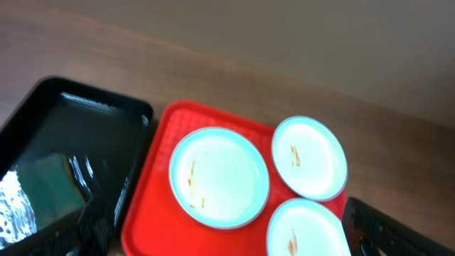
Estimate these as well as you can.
1. Find a black tray. Give the pixel, then the depth in cm. Don't guess: give 'None' if it isn't shown.
(107, 121), 41.0 cm
